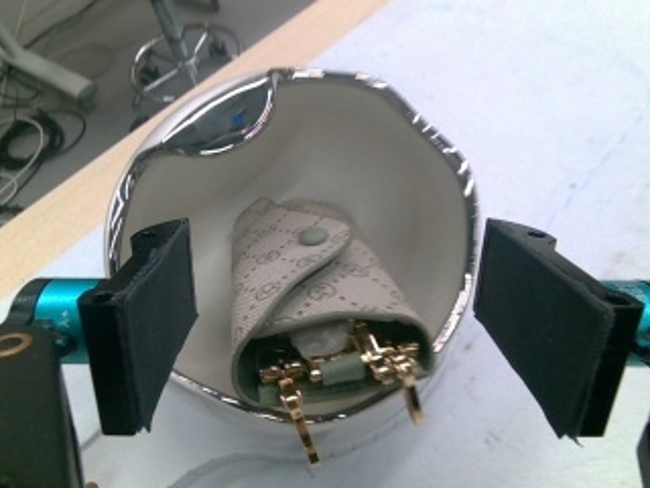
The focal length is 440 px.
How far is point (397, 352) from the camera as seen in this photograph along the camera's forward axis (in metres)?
0.133

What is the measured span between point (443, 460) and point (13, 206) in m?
1.301

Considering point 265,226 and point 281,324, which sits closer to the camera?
point 281,324

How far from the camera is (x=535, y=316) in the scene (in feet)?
0.290

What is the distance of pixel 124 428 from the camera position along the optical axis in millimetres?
74

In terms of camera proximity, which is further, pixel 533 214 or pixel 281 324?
pixel 533 214

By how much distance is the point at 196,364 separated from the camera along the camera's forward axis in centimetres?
14.1

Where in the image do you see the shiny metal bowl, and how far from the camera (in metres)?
[435, 153], 0.166 metres

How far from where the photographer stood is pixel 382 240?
0.666ft

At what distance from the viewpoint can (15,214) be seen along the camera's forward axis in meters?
1.107

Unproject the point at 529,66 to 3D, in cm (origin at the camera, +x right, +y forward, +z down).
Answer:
(14.1, 31.3, -12.3)

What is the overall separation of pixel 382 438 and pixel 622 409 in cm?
10.4

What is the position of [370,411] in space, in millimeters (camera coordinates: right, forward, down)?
(14, 141, 53)

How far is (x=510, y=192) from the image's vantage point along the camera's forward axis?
10.27 inches

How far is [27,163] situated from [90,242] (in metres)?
1.190

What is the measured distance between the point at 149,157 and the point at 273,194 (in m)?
0.080

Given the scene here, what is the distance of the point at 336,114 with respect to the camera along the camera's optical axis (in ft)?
0.609

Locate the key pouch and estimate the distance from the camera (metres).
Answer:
[328, 306], 0.132 metres

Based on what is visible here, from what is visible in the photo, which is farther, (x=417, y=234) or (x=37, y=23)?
(x=37, y=23)
